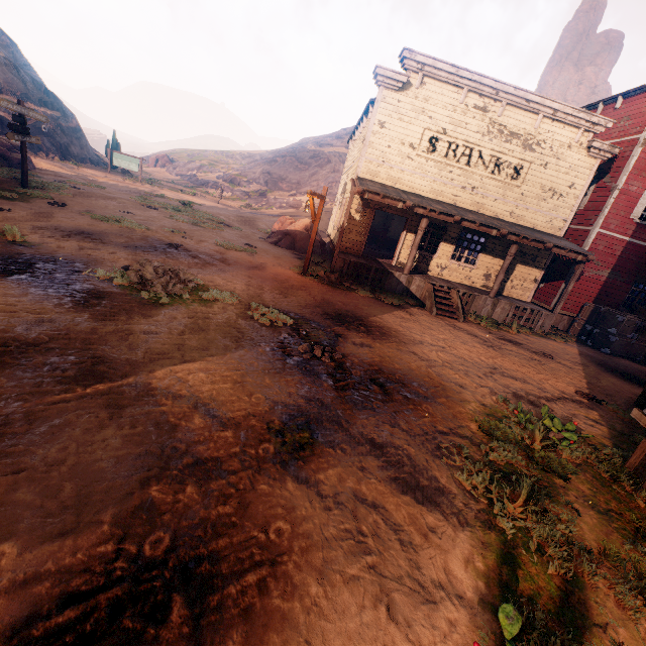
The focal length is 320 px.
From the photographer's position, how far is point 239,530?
2824 millimetres

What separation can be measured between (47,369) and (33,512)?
83.0 inches

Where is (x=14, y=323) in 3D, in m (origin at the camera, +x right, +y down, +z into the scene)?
(-4.38, 0.01, 4.59)

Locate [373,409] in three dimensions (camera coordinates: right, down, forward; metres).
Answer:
(0.82, 1.39, 5.20)

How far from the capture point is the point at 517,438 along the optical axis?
534cm

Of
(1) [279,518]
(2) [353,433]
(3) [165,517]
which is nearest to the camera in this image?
(3) [165,517]

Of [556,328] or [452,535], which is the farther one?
[556,328]

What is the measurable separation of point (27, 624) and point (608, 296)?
71.5ft

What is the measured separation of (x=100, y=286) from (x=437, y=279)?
1290 cm

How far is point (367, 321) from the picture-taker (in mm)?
9461

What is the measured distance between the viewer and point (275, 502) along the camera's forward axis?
3.17 metres

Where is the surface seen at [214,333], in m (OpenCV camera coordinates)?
(-2.06, 0.20, 6.12)

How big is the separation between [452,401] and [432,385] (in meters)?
0.53

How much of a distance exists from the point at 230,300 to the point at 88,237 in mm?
5364

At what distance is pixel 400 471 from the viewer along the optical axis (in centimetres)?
399

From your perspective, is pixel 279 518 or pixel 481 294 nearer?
pixel 279 518

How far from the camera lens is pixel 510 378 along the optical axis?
26.9 feet

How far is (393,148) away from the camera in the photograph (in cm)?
1364

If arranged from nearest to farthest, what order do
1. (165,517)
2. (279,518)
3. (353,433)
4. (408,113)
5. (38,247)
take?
(165,517) → (279,518) → (353,433) → (38,247) → (408,113)

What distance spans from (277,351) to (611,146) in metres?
16.9

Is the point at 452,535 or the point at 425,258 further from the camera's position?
the point at 425,258

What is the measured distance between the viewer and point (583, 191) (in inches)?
567

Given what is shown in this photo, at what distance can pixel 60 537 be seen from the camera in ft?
7.95
